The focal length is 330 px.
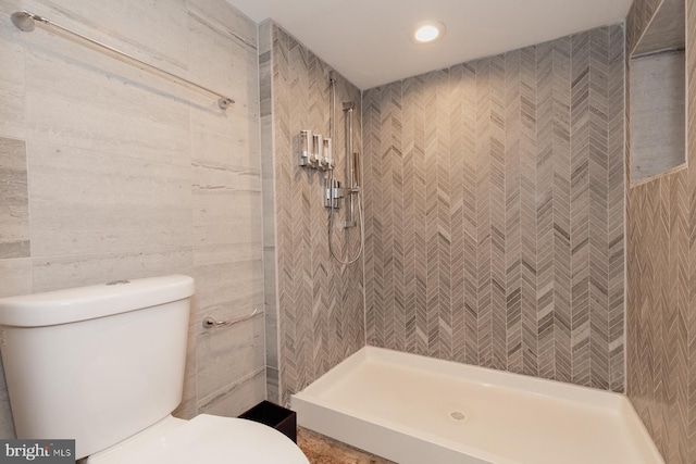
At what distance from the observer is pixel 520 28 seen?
162 centimetres

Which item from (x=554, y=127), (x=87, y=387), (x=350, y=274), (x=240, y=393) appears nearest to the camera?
(x=87, y=387)

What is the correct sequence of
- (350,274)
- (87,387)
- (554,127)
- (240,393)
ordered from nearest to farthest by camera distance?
(87,387) < (240,393) < (554,127) < (350,274)

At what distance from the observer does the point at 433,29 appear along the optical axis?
1.61 metres

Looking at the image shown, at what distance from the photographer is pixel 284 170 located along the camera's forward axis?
1.58 m

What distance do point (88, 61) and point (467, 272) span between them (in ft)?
6.34

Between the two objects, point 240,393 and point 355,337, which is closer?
point 240,393

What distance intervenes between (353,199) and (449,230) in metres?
0.64

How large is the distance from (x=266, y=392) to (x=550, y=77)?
218 cm

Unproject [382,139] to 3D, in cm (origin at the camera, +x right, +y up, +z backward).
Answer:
(23, 62, -220)

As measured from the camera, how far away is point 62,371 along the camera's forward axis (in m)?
0.77

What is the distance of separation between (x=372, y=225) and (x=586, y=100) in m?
1.36

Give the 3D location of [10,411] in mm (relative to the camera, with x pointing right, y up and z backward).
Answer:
(-865, -460, -833)

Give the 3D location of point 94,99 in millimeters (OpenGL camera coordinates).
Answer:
(-770, 402, -986)

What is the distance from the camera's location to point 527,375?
5.98 ft

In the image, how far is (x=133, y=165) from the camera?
42.5 inches

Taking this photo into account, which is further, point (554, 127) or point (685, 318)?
point (554, 127)

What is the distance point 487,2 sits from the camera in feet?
4.72

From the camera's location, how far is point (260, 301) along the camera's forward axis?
155 centimetres

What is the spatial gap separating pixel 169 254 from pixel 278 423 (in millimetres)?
799

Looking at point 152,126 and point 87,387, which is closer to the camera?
point 87,387

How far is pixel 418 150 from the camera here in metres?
2.07

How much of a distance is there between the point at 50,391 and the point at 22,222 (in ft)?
1.43
